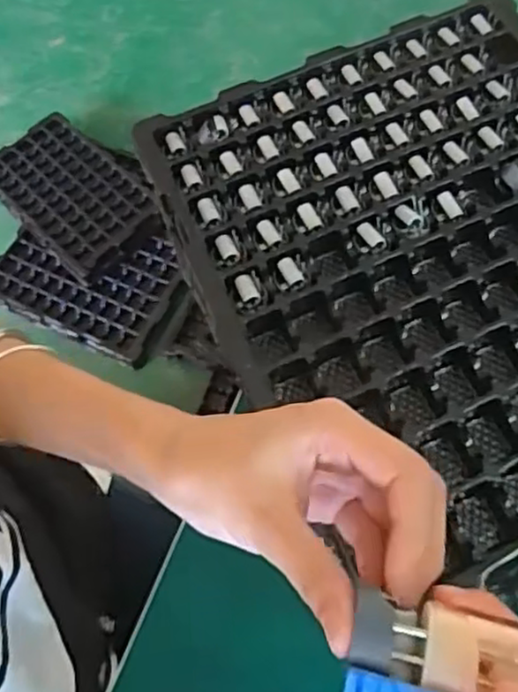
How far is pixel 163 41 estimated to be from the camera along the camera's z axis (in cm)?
165.6

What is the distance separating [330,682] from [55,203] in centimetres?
115.3

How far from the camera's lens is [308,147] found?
503 mm

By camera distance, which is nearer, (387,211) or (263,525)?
(263,525)

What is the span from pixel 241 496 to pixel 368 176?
0.30m

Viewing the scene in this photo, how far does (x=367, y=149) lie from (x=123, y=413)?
300 mm

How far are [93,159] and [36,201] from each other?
15.6 cm

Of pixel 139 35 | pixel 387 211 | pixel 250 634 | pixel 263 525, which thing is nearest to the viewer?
pixel 263 525

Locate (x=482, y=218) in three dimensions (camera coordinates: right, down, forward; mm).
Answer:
(163, -97, 469)

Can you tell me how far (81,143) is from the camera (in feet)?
4.66

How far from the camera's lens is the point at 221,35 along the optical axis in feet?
5.42

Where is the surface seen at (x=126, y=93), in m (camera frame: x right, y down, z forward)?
(-0.340, -0.657, 1.602)

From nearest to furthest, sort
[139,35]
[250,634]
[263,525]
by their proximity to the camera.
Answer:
[263,525] < [250,634] < [139,35]

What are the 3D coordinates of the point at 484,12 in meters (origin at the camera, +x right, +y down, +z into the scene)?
(0.203, -0.300, 0.537)

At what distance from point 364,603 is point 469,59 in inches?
17.96

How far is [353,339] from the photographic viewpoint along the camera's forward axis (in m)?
0.44

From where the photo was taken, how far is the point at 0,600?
0.984ft

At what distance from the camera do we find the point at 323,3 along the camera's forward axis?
1.59m

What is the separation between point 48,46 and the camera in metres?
1.64

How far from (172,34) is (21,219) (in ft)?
2.33

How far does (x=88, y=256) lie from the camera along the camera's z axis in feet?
4.24

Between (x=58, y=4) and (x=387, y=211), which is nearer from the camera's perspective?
(x=387, y=211)

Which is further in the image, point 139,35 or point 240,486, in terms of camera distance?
point 139,35
